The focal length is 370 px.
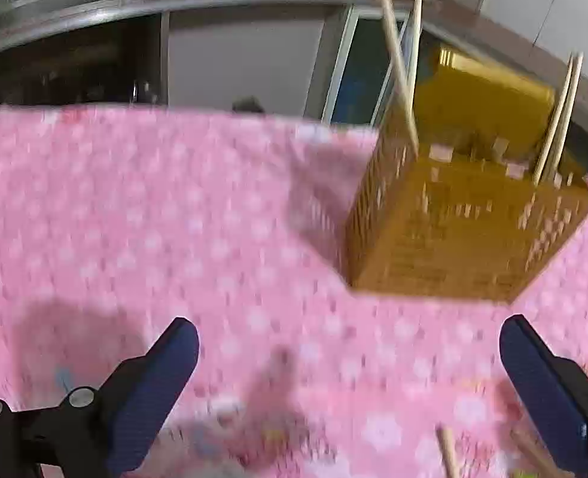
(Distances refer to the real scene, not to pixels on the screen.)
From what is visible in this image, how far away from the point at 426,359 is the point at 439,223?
9.9 centimetres

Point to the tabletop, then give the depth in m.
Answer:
(108, 208), 0.282 m

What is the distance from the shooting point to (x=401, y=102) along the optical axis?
211 millimetres

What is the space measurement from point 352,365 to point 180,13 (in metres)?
0.914

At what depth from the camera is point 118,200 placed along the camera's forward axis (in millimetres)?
290

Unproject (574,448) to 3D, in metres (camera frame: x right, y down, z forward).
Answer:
(0.060, 0.050, 0.055)

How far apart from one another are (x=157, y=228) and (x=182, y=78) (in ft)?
2.672

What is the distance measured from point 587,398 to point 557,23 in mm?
1764

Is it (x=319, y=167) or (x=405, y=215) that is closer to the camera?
(x=405, y=215)

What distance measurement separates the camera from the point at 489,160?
0.258 metres

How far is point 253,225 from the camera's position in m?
0.296

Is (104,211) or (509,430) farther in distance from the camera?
(104,211)

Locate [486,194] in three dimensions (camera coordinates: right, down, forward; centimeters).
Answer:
(11.1, -2.5, 19.3)

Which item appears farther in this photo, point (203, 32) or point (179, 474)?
point (203, 32)

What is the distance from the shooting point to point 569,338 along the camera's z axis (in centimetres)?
26.0

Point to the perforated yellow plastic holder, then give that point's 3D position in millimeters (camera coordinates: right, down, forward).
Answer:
(467,226), at (108, -7, 214)

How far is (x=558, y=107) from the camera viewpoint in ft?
0.725

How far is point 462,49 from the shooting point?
3.409 feet

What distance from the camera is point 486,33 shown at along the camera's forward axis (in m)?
1.025
